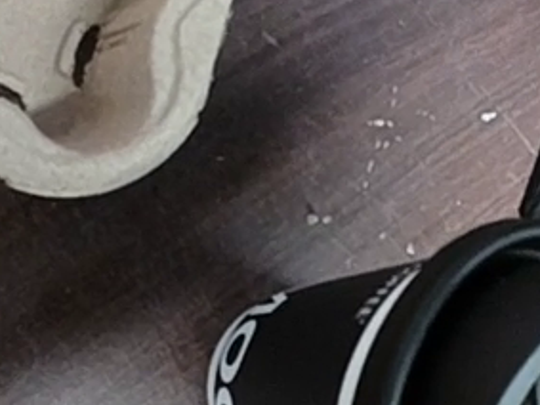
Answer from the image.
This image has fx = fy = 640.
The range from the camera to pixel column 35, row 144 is 14 cm.
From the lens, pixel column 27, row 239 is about 18 cm away.
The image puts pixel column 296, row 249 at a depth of 22 cm.
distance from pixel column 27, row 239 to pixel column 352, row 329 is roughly 11 cm
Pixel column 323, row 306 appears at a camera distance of 14 cm.
